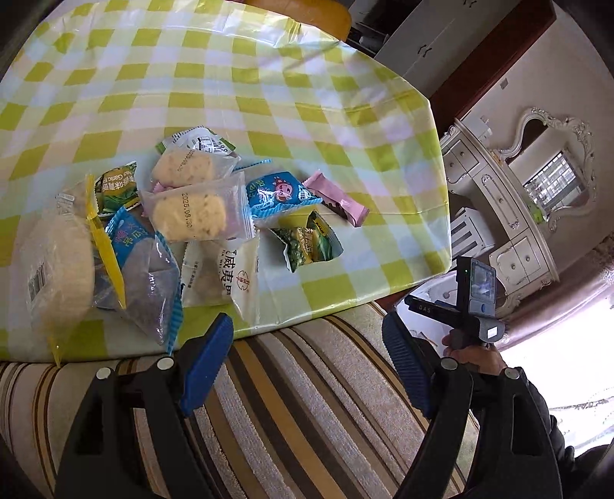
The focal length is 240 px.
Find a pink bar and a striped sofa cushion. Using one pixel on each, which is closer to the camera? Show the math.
Pink bar: at (337, 197), depth ≈ 26.2 cm
Striped sofa cushion: at (299, 403), depth ≈ 11.7 cm
Compare the depths: 11.7 < 26.2
Closer: striped sofa cushion
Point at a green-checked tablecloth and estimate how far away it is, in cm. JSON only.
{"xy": [238, 77], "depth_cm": 34.0}
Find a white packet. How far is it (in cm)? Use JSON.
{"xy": [234, 274], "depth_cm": 14.6}
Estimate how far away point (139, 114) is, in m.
0.21
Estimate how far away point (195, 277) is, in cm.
16.5
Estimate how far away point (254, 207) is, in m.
0.18
